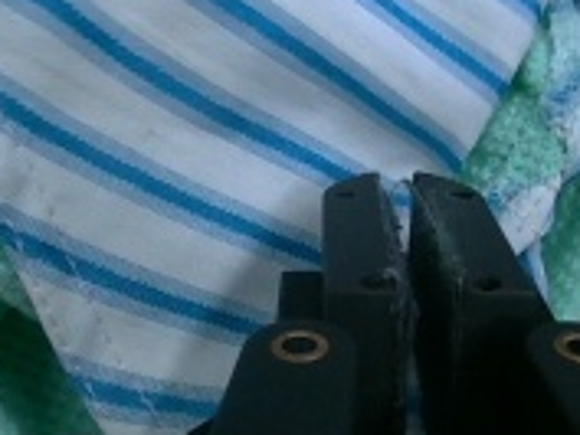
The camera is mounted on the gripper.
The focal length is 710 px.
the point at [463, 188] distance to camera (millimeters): 92
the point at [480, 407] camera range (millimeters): 74
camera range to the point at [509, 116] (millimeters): 106
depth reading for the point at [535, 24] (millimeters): 109
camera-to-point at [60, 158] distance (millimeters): 85
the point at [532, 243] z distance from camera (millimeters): 101
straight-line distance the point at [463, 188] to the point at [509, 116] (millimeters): 21
